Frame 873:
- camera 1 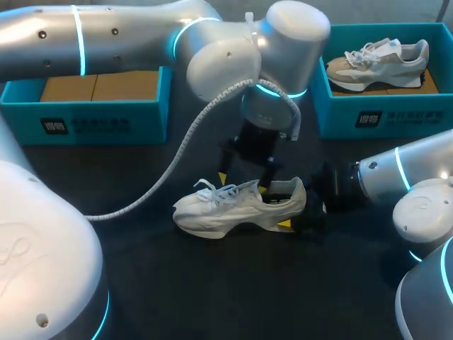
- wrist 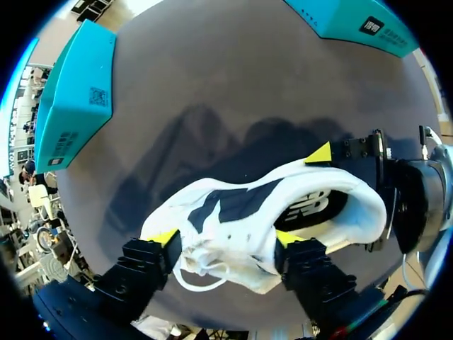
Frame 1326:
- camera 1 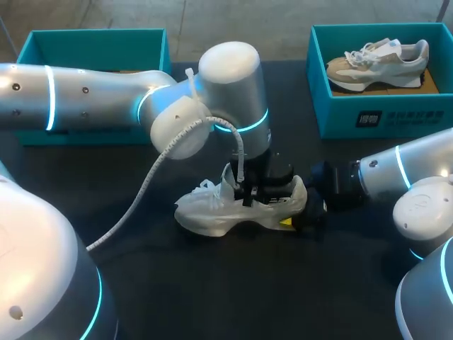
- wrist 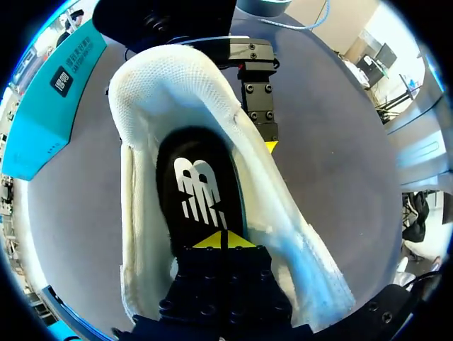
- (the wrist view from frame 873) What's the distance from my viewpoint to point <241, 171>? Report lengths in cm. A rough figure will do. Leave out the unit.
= 19
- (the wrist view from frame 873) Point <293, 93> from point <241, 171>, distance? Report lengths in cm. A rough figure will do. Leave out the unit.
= 13
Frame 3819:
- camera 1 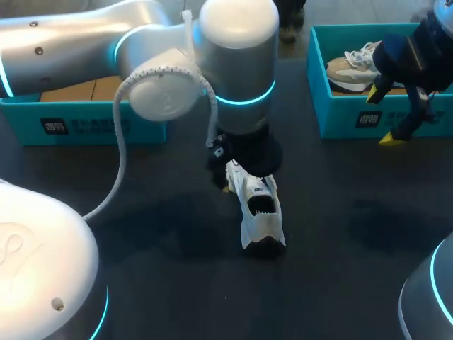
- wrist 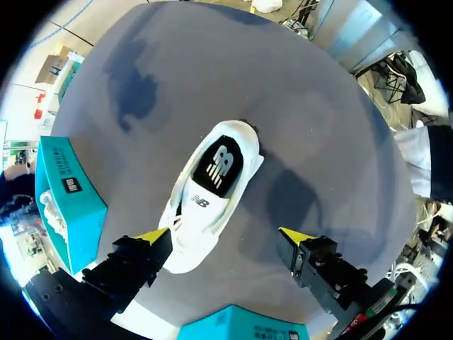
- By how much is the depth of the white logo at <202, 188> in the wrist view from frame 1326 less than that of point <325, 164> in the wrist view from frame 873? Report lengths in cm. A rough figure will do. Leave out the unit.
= 2
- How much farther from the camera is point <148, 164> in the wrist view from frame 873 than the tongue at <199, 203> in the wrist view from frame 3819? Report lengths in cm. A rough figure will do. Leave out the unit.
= 5
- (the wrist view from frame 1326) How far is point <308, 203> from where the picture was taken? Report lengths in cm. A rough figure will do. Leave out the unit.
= 15
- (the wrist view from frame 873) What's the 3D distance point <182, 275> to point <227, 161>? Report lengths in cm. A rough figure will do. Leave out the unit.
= 24
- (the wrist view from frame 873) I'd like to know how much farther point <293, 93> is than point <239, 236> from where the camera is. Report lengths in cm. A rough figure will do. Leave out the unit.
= 6
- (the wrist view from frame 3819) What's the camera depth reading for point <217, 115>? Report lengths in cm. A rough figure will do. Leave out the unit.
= 25
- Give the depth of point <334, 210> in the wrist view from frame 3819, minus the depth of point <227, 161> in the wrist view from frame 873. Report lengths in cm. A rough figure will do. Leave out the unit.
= 5
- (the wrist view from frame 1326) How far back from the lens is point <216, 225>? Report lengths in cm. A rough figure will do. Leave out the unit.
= 11
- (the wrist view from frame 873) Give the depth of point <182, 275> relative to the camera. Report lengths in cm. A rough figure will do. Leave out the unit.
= 24
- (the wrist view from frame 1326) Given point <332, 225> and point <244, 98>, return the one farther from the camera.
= point <332, 225>
